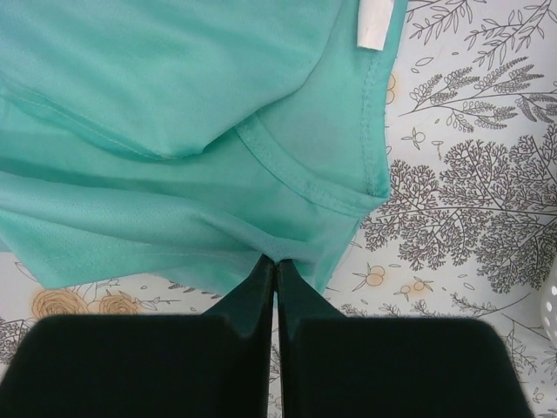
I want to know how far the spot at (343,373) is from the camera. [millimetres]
Approximately 30 millimetres
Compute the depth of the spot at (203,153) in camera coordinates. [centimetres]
Approximately 19.1 centimetres
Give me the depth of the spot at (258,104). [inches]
Approximately 6.9 inches
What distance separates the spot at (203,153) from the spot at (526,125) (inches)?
Approximately 7.1 inches
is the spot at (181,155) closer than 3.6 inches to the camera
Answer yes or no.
No
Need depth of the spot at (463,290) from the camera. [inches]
Approximately 8.9 inches
